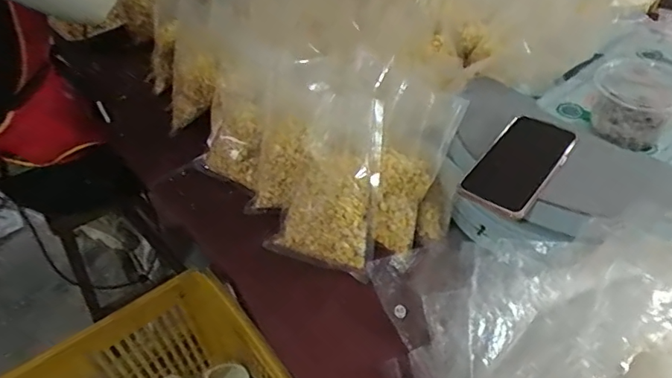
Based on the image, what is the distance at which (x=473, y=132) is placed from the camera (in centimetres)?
66.7

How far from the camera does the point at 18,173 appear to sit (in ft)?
2.840

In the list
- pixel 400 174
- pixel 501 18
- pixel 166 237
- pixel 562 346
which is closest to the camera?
pixel 562 346

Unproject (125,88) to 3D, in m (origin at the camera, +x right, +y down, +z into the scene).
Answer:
(-0.411, -0.196, 0.976)

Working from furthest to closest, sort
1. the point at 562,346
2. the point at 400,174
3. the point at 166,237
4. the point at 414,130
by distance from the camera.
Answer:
the point at 166,237 > the point at 414,130 > the point at 400,174 > the point at 562,346

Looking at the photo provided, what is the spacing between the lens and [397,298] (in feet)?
1.945

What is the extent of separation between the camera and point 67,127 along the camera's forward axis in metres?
0.839

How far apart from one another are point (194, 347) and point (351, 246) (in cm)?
58.9

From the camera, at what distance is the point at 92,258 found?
52.86 inches

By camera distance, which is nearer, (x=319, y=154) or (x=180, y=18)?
(x=319, y=154)

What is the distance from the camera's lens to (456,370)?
500mm

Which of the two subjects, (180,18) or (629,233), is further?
(180,18)

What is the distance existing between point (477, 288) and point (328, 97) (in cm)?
30.1

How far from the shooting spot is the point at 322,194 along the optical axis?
0.620m

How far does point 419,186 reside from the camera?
631mm

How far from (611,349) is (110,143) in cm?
81.6

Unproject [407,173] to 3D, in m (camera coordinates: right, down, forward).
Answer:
(0.091, -0.019, 0.630)

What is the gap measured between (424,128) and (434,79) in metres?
0.083

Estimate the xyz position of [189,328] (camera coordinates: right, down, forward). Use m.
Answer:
(-0.293, 0.279, 1.000)

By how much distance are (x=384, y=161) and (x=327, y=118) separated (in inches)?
3.69

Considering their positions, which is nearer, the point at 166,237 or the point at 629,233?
the point at 629,233

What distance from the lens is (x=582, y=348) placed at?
48.9cm

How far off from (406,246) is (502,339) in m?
0.171
